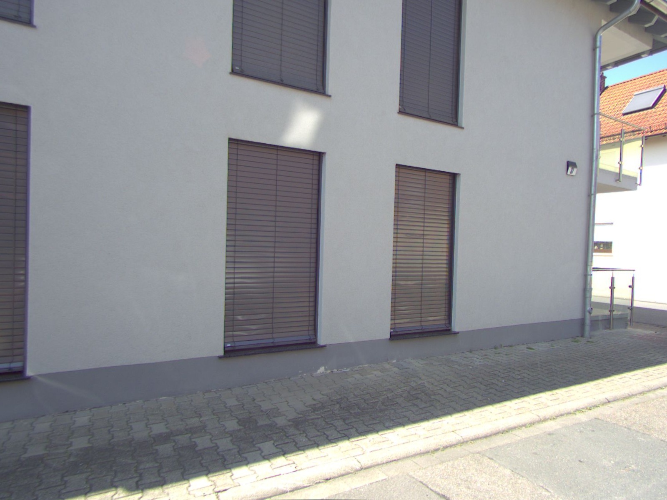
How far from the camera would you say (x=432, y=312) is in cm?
598

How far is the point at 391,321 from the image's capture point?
5528 millimetres

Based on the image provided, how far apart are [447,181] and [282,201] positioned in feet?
8.70

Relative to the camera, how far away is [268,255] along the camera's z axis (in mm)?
4657

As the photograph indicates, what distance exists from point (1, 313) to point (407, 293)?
448cm

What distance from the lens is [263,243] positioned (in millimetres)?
4621

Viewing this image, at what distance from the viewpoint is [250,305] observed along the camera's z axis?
15.0 feet

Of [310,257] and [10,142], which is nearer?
[10,142]

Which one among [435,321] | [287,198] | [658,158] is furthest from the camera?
[658,158]

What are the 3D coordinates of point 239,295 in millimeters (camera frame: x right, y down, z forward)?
(-1033, 478, 4481)

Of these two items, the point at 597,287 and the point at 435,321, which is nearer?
the point at 435,321

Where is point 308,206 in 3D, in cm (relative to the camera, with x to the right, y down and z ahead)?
(-30, -50, 491)

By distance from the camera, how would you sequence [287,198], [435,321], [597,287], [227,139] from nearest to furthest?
1. [227,139]
2. [287,198]
3. [435,321]
4. [597,287]

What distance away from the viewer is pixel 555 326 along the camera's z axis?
24.3 ft

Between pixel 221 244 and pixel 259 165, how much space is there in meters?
0.95

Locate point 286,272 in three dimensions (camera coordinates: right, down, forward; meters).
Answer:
(-0.55, 0.25, 4.75)

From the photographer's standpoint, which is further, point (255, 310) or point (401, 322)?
point (401, 322)

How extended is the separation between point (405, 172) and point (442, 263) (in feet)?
4.59

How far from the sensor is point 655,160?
55.3 feet

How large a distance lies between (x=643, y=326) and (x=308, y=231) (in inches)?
318

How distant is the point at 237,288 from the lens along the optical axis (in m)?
4.45

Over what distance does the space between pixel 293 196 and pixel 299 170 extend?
12.5 inches

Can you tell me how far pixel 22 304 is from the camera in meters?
3.38
